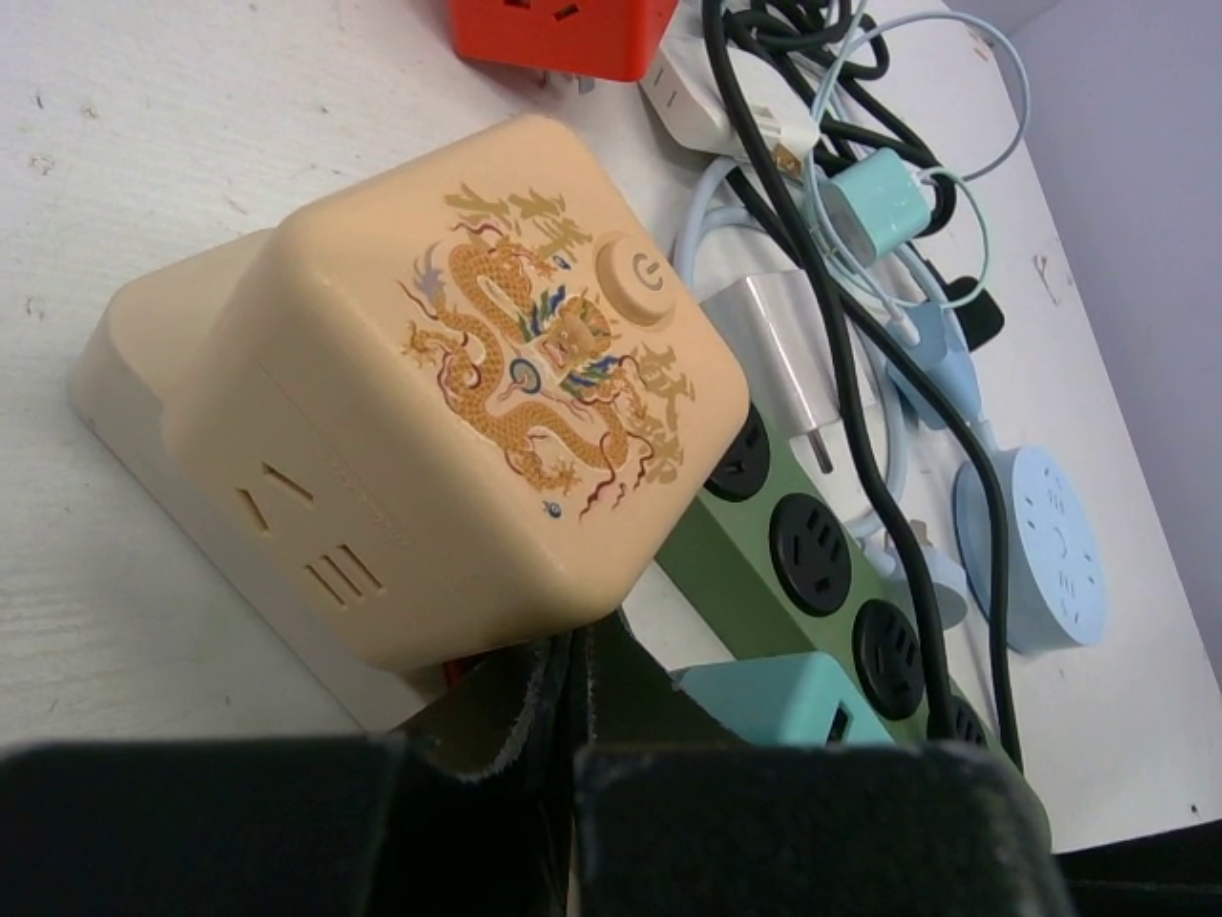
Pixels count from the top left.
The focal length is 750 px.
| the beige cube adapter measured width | 0.054 m. |
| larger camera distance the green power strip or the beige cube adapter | The green power strip. |
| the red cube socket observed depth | 0.208 m. |
